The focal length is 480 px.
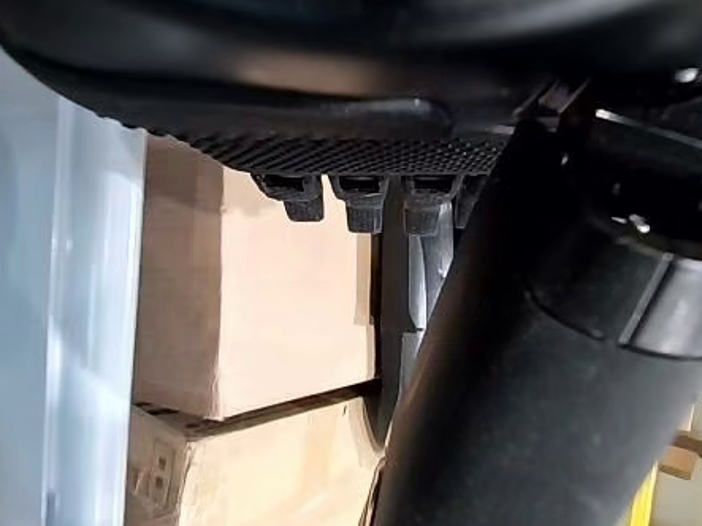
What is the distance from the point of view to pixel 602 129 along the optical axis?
0.175ft

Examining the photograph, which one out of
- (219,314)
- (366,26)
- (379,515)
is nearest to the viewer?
(366,26)

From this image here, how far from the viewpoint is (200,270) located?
0.329 metres

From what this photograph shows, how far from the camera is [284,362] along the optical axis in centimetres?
37.1

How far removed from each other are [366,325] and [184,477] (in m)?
0.187

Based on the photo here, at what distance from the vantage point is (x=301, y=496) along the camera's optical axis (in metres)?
0.419

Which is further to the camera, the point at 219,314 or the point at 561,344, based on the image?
the point at 219,314

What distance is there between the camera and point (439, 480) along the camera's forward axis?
0.070 metres

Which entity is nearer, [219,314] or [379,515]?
[379,515]

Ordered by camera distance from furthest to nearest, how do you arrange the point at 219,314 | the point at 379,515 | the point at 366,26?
the point at 219,314
the point at 379,515
the point at 366,26

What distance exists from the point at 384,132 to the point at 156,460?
33.5 cm

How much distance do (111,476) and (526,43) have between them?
0.771 ft

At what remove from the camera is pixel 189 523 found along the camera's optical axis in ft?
1.088

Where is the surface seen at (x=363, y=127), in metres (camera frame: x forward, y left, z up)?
(0.064, -0.002, 0.018)

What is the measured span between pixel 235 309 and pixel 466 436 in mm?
283

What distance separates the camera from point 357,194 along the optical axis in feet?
0.448

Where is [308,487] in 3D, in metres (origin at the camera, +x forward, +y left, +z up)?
(0.426, 0.036, -0.194)

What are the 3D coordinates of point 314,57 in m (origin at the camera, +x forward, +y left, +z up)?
(0.055, 0.004, 0.023)

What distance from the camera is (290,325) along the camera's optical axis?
1.229 feet

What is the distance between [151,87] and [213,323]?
0.279 metres

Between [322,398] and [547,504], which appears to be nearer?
[547,504]

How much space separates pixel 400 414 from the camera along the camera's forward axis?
7.9cm

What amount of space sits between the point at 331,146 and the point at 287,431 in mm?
345
